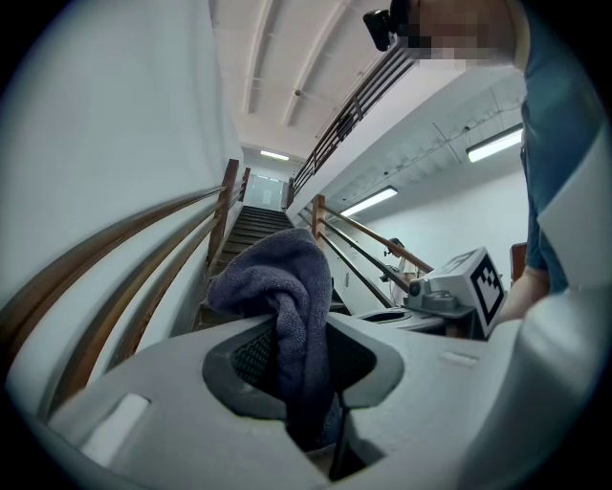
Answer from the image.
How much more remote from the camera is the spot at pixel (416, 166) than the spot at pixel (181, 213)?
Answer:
0.79 meters
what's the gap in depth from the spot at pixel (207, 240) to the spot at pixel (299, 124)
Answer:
3.02 meters
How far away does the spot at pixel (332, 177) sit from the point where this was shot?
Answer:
1.84 meters
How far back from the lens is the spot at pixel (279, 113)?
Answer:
4.07 meters
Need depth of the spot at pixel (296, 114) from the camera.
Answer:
4.07 meters
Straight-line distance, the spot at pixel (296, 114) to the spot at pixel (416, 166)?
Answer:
4.65 meters
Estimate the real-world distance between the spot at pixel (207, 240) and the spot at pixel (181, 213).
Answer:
0.80 meters
